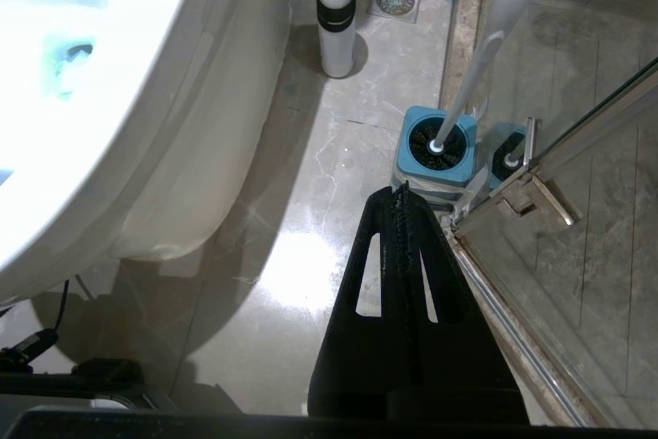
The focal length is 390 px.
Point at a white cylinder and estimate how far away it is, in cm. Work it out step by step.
Position in the image: (337, 36)
Endpoints: (319, 39), (355, 39)
Size in the image = 355 − 319 = 36 px
Physical size ≈ 6.0 cm
Distance = focal length × physical size ÷ size in the image = 390 × 6.0 ÷ 36 = 65.0 cm
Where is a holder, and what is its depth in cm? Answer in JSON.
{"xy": [437, 147], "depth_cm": 53.2}
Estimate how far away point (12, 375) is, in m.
0.440
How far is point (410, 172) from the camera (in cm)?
51.7
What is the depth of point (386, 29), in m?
0.779
